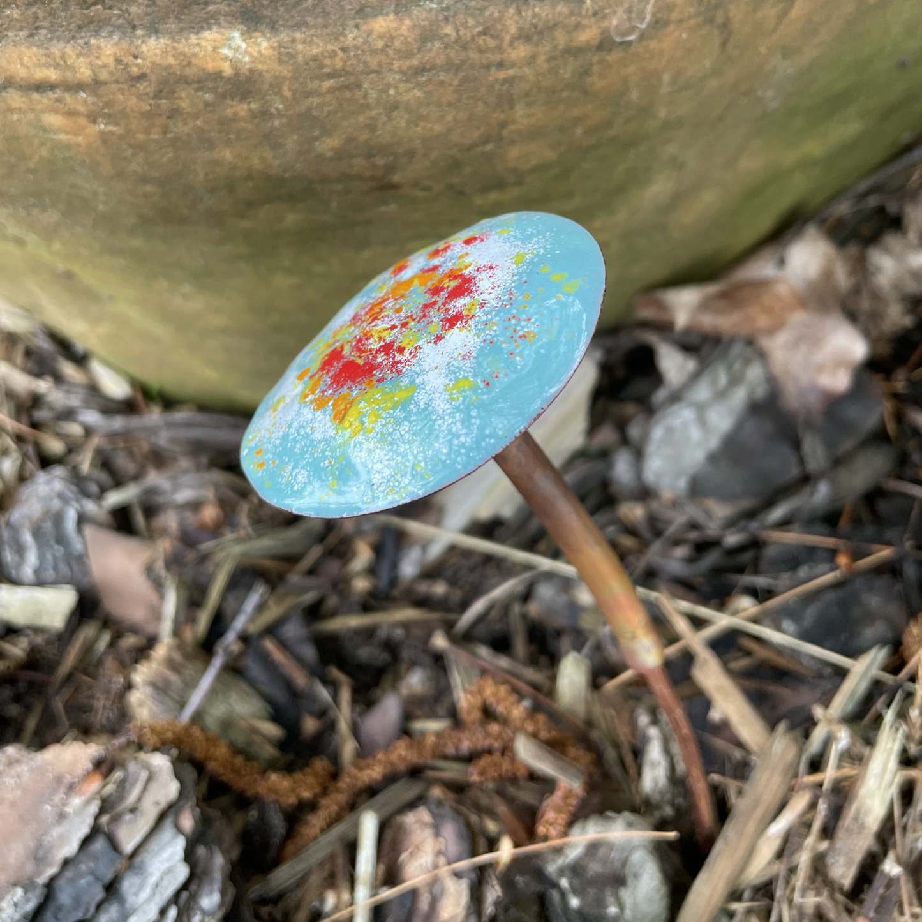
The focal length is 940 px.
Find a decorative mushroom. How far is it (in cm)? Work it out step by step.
Pixel: (457, 405)
Opposite edges: (370, 285), (711, 834)
Size in the image = sqrt((711 - 370)^2 + (834 - 285)^2) = 646 px
True size: about 8.2 cm
Depth = focal length * true size / size in the image = 940 * 8.2 / 646 = 11.9 cm
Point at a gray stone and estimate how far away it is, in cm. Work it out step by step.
Pixel: (702, 418)
Opposite edges: (649, 486), (754, 348)
Size in the image = sqrt((754 - 649)^2 + (486 - 348)^2) = 173 px
True size: about 3.4 cm
Depth = focal length * true size / size in the image = 940 * 3.4 / 173 = 18.5 cm
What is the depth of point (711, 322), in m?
0.194
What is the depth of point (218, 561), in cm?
19.1
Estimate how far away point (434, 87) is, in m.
0.144
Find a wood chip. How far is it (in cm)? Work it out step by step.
Pixel: (867, 801)
Opposite edges: (837, 882), (901, 696)
Size in the image = sqrt((901 - 837)^2 + (882 - 696)^2) = 197 px
True size: about 3.1 cm
Depth = focal length * true size / size in the image = 940 * 3.1 / 197 = 14.8 cm
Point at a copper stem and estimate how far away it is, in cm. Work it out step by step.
Pixel: (607, 598)
Opposite edges: (522, 435), (710, 841)
Size in the image = sqrt((710 - 522)^2 + (841 - 435)^2) = 447 px
True size: about 6.7 cm
Depth = focal length * true size / size in the image = 940 * 6.7 / 447 = 14.1 cm
